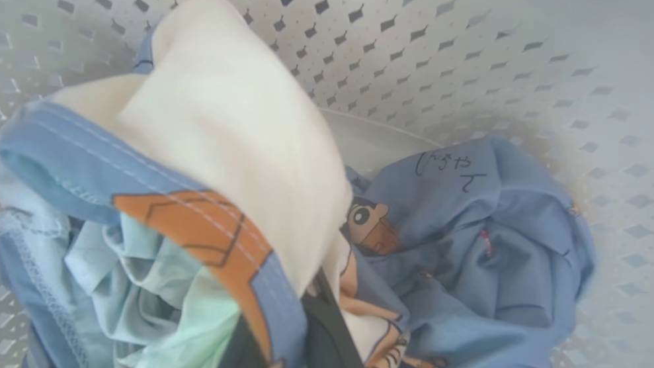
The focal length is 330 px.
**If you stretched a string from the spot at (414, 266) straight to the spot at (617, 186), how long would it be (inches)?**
3.4

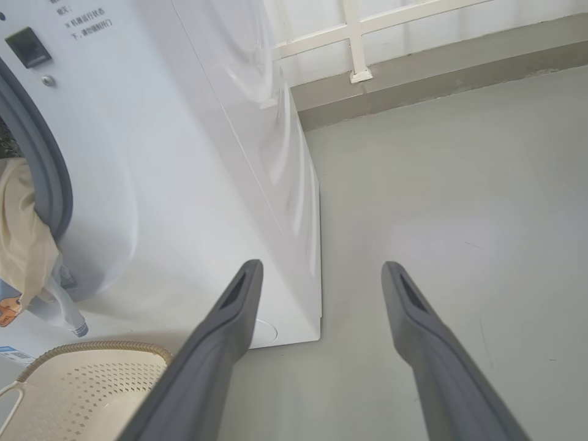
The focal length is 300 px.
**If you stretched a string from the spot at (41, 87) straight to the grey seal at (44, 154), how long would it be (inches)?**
2.4

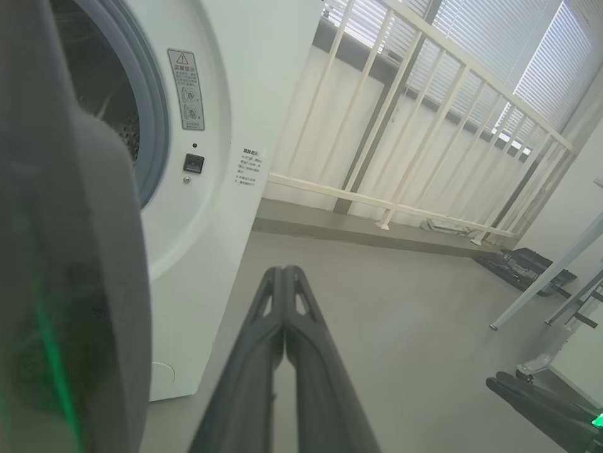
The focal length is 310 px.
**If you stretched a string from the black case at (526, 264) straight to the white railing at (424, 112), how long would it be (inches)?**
47.7

